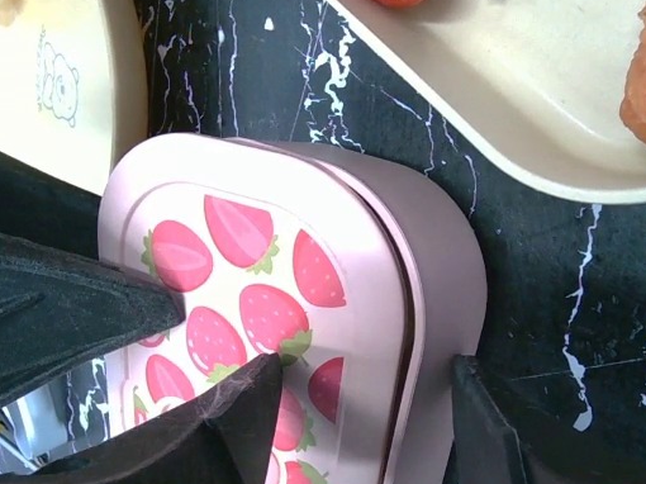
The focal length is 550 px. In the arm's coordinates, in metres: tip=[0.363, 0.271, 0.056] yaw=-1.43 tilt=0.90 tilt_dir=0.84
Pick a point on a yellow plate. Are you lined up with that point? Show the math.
Yellow plate: pixel (37, 63)
Spot straight below the gripper: (362, 365)
Gap right in the image: about -0.240 m
Gap up in the image: about 0.108 m
Image right, in the arm's axes = (cos(yaw), sin(yaw)) = (cos(-1.43), sin(-1.43)) = (0.140, -0.990)
Image up, in the arm's axes = (-sin(yaw), cos(yaw)) = (0.990, 0.140)
Move = gap right * image right + gap up * image up = -0.240 * (0.140, -0.990) + 0.108 * (0.990, 0.140) = (0.073, 0.253) m
Target = tip + move = (0.363, 0.271) + (0.073, 0.253) = (0.436, 0.524) m
Distance to move = sqrt(0.073^2 + 0.253^2) = 0.263 m
Lined up (within 0.02 m)? 0.263 >= 0.02, so no
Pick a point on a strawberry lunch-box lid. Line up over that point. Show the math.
Strawberry lunch-box lid: pixel (305, 241)
Spot straight below the gripper: (362, 365)
Gap right in the image: about -0.005 m
Gap up in the image: about 0.035 m
Image right, in the arm's axes = (cos(yaw), sin(yaw)) = (cos(-1.43), sin(-1.43)) = (0.140, -0.990)
Image up, in the arm's axes = (-sin(yaw), cos(yaw)) = (0.990, 0.140)
Move = gap right * image right + gap up * image up = -0.005 * (0.140, -0.990) + 0.035 * (0.990, 0.140) = (0.034, 0.010) m
Target = tip + move = (0.363, 0.271) + (0.034, 0.010) = (0.397, 0.281) m
Distance to move = sqrt(0.034^2 + 0.010^2) = 0.035 m
Lined up before the move (within 0.02 m)? 0.035 >= 0.02, so no
